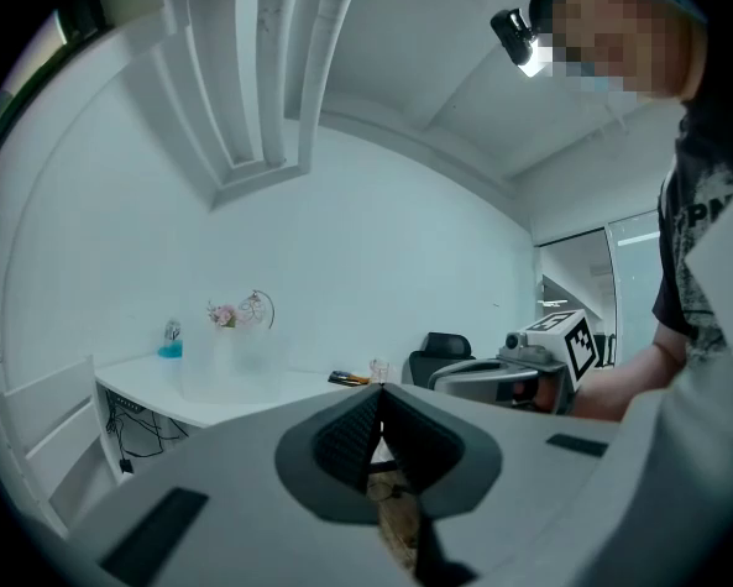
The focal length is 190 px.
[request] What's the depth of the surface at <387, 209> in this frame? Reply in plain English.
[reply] Roughly 4.0 feet from the viewpoint.
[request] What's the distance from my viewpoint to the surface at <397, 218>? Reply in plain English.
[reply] Maybe 4.1 feet.
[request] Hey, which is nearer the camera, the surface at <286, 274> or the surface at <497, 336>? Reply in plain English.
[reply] The surface at <286, 274> sits closer.
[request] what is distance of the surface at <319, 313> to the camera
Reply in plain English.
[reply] Somewhere near 3.4 feet.
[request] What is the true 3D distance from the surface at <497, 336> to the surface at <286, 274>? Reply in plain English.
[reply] Straight line: 5.7 feet.
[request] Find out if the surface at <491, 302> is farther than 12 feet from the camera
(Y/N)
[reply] N
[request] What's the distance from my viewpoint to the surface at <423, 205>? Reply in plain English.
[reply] It's 4.3 feet away.
